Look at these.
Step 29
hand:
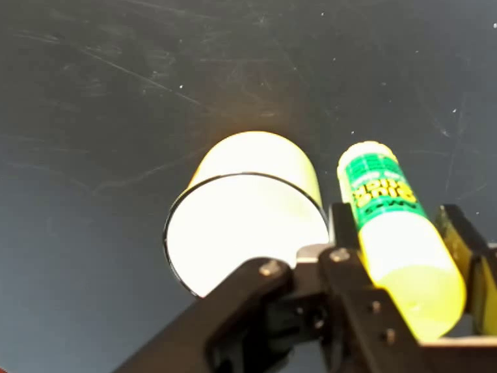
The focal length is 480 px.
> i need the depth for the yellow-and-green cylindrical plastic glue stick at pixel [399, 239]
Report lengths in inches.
About 5.6 inches
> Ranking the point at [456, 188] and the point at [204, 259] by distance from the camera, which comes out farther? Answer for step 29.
The point at [456, 188]
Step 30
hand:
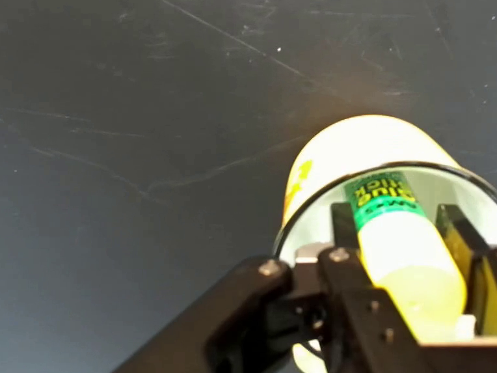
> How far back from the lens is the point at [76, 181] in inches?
About 10.6 inches
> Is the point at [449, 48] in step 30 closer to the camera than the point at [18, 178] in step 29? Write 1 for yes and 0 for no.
1
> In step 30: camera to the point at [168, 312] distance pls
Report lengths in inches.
About 11.7 inches
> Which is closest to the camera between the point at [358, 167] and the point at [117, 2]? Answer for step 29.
The point at [358, 167]
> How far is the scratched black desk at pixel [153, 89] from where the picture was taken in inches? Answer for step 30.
About 9.6 inches
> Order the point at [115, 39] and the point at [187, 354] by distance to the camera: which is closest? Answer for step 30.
The point at [187, 354]
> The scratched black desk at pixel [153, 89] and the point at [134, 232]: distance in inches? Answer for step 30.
About 3.2 inches
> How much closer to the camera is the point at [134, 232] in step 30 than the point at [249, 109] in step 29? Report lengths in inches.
2.0 inches
